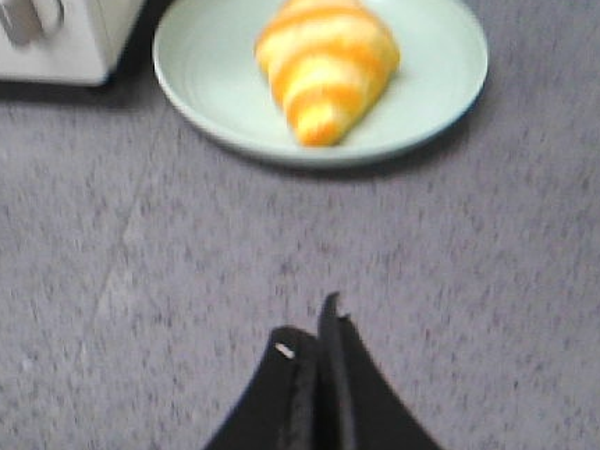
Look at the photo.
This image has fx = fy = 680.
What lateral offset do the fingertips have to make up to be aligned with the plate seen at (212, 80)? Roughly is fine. 6 centimetres to the left or so.
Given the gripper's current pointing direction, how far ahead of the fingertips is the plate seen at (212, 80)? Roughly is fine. The plate seen at (212, 80) is 32 centimetres ahead.
